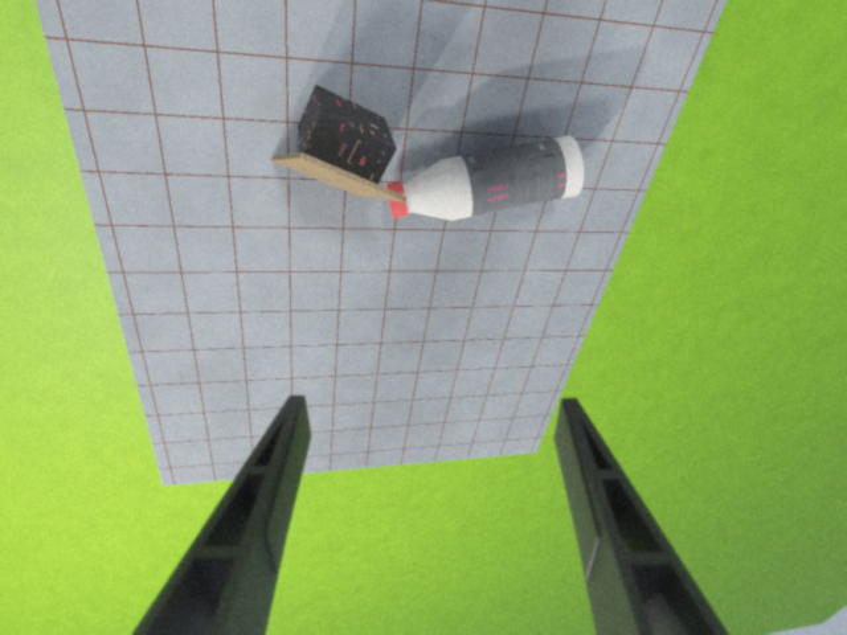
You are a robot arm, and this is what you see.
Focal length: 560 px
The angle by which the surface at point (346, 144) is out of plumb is 90°.
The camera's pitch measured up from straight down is 42°.
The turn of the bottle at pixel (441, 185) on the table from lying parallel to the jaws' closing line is 5°.
